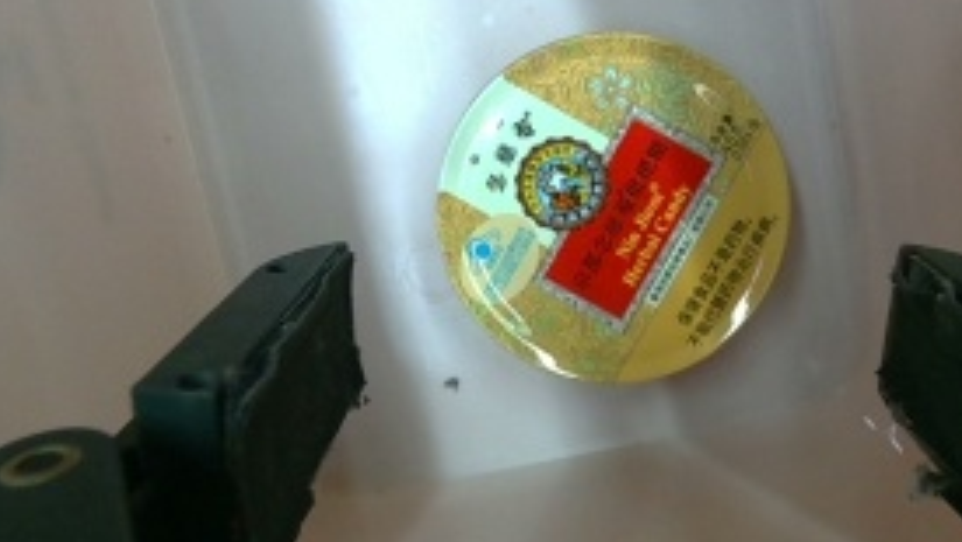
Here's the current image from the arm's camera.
I'm curious how wide the tin is. No need to be exact. Use a full sentence.
The width across the tin works out to 7 cm.
How far does the camera sit from the tin? No need to be exact. Use a full sentence.
The estimated depth of the tin from the camera is 15 cm.
